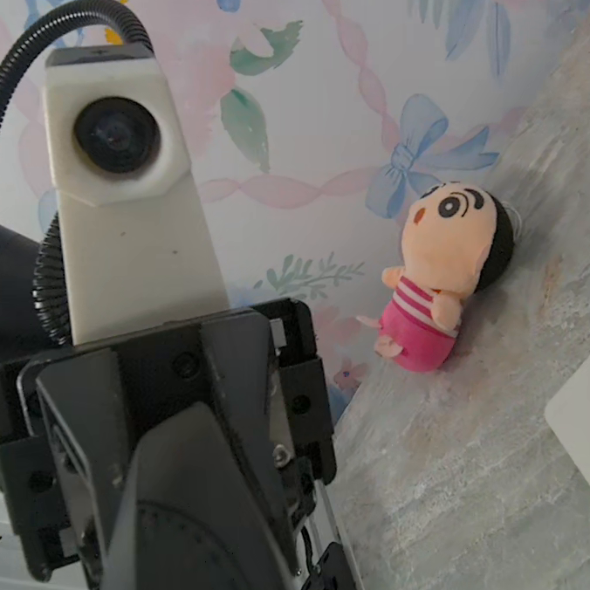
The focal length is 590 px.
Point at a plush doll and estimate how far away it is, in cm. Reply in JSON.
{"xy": [456, 239], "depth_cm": 53.0}
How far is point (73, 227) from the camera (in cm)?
17.1
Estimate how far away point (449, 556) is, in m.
0.469
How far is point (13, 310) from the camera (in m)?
0.229
